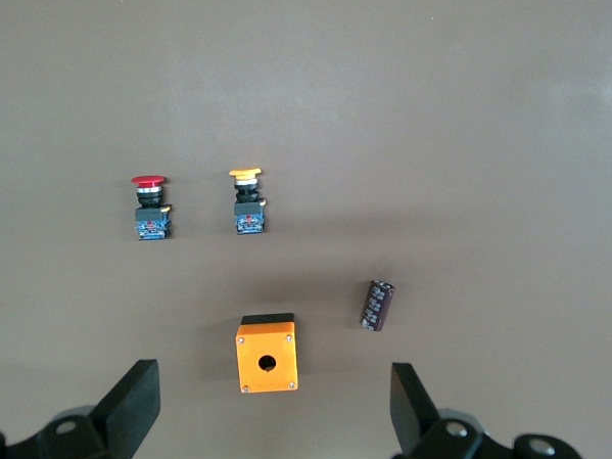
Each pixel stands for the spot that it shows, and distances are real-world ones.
- pixel column 311, row 152 to pixel column 98, row 163 dist: 26.7 cm
- pixel column 183, row 202 to pixel column 456, row 135 dist: 35.8 cm
- depth reading for pixel column 505, row 58: 48.3 cm
- pixel column 466, row 317 depth: 55.0 cm
- pixel column 311, row 152 depth value: 49.9 cm
- distance pixel column 466, row 317 to pixel column 505, row 58: 34.0 cm
- depth of pixel column 98, row 163: 49.3 cm
